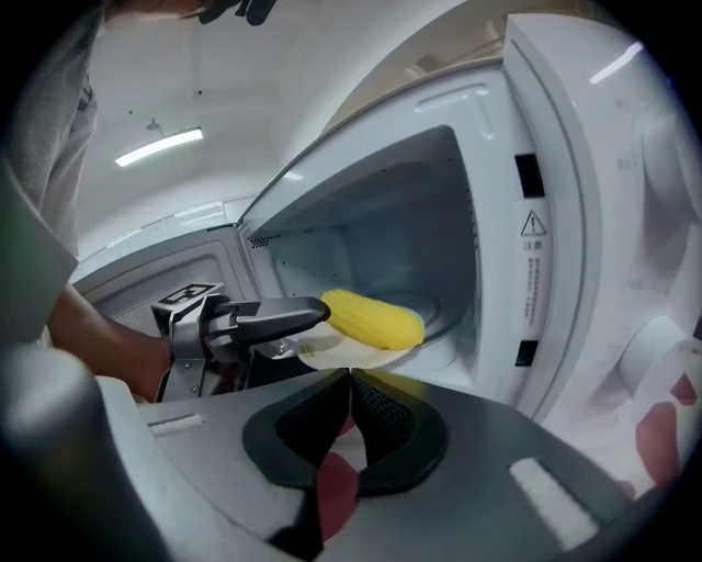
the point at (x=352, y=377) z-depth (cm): 9
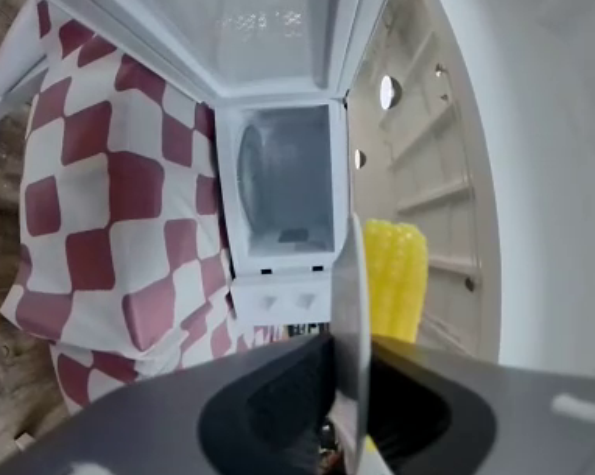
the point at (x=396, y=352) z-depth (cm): 8
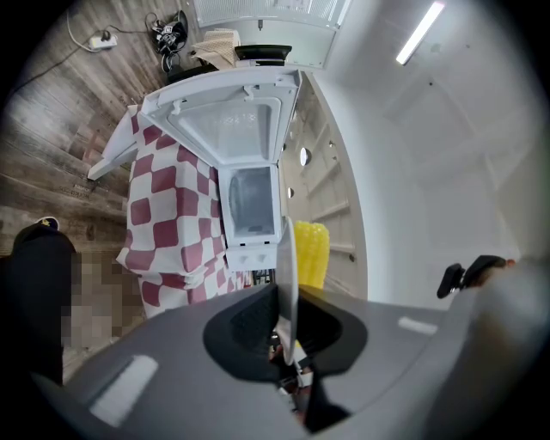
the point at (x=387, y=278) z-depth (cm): 140
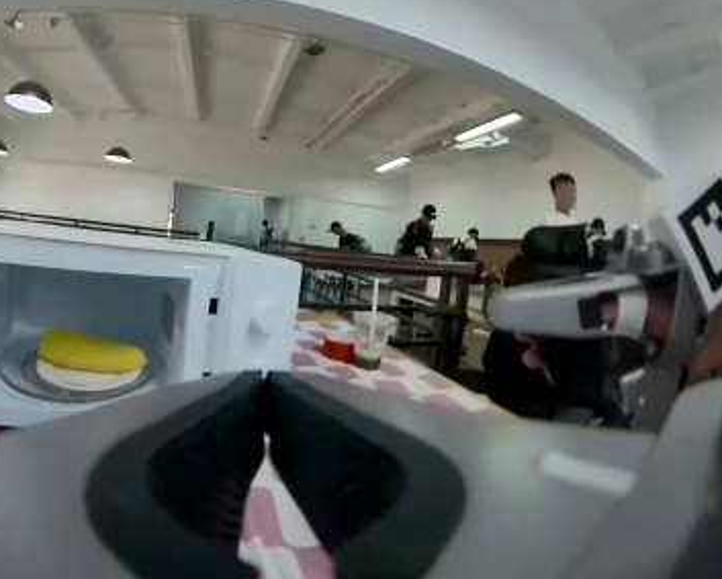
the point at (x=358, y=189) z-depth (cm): 511
